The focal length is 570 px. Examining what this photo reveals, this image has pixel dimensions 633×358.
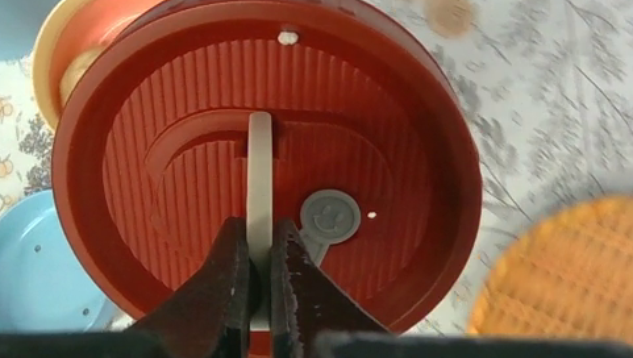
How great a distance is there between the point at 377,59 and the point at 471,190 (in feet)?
0.137

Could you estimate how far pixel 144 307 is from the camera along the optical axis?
0.166 meters

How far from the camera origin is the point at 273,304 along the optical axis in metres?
0.090

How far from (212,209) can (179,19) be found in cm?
5.2

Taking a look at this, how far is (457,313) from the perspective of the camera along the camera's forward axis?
13.63 inches

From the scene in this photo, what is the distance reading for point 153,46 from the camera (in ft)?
0.444

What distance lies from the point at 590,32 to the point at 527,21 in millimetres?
35

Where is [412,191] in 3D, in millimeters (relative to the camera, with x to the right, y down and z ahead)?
(25, 3, 154)

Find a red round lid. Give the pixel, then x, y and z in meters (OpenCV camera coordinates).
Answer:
(215, 187), at (-0.027, 0.002, 0.151)

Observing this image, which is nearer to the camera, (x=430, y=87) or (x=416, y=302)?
(x=430, y=87)

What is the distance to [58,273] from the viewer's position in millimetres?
372

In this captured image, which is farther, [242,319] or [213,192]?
[213,192]

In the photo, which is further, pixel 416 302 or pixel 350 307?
pixel 416 302

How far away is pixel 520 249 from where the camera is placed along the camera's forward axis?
32.1 centimetres

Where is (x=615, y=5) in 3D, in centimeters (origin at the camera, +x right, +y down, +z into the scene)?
(17.2, -10.0, 34.1)

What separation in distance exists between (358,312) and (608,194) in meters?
0.296

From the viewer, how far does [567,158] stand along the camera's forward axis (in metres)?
0.341

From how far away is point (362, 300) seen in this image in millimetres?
168
